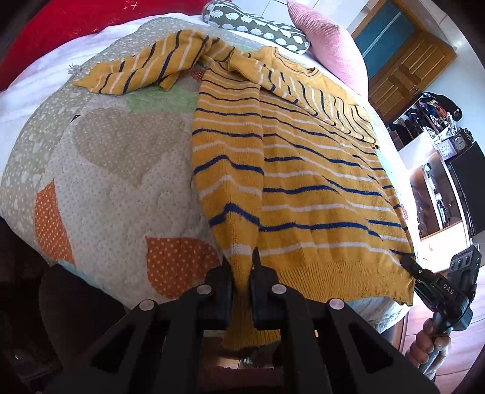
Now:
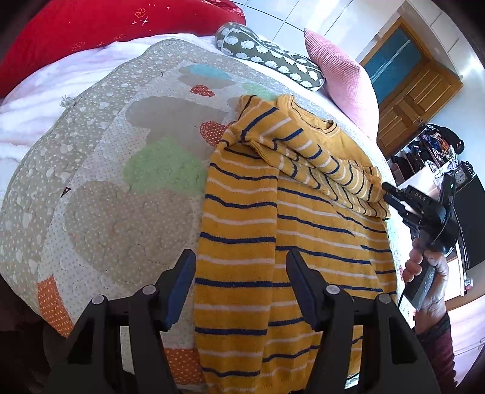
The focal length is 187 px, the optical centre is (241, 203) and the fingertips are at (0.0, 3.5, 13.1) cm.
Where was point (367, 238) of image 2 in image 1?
[356, 152]
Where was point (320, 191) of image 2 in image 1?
[298, 105]
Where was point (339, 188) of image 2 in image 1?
[317, 107]
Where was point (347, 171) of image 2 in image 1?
[326, 98]
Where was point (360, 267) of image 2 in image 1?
[349, 168]
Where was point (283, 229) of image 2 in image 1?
[265, 123]
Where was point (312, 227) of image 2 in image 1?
[292, 128]
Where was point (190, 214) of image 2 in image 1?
[182, 123]
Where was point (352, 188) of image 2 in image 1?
[332, 110]
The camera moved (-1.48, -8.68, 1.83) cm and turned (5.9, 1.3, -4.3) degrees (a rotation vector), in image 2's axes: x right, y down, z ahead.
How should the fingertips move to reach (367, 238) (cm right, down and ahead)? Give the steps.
Same point in image 1: (356, 152)
Lens distortion: too large to triangulate
Estimated depth ≈ 27.2 cm
Right of the camera ≈ 22.6 cm
Down from the camera ≈ 6.2 cm
Offset = (right, down, depth) − fingertips = (22.6, 6.2, 27.2) − (0.0, 3.5, 13.1) = (22.6, 2.7, 14.1) cm
Would closing now pinch that exact spot? no
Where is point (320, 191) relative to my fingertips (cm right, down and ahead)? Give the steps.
Same point in image 1: (298, 105)
Lens distortion: too large to triangulate
Estimated depth ≈ 25.5 cm
Right of the camera ≈ 11.6 cm
Down from the camera ≈ -1.7 cm
Offset = (right, down, depth) − fingertips = (11.6, -1.7, 25.5) − (0.0, 3.5, 13.1) = (11.6, -5.2, 12.4) cm
Would closing now pinch that exact spot? no
